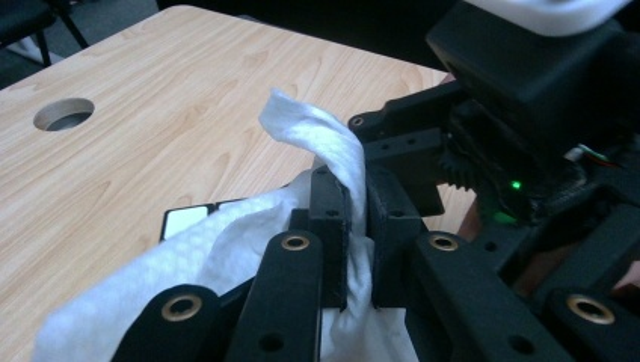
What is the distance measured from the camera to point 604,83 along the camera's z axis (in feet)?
0.216

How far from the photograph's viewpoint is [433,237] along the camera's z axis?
7.2cm

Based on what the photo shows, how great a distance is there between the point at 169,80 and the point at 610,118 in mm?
359

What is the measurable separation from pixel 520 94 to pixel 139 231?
233 millimetres

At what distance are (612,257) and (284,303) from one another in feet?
0.246

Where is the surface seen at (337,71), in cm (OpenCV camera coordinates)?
(2.1, -12.1, 36.1)

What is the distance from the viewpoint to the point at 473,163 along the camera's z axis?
0.107 meters

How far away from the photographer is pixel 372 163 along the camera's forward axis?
0.414 ft

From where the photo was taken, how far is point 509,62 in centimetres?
6.8

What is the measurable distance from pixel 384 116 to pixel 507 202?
61 millimetres

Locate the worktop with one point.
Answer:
(151, 98)

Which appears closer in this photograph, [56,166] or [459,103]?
[459,103]

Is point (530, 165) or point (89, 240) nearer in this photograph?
point (530, 165)

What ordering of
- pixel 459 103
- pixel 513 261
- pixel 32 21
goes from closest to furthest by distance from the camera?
pixel 513 261 < pixel 459 103 < pixel 32 21

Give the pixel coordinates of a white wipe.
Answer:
(227,249)

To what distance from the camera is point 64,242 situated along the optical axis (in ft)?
0.708

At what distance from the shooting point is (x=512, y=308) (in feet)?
0.172

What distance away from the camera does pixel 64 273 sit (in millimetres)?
202

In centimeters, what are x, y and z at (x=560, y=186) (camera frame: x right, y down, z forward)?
(6.2, 0.1, 8.3)
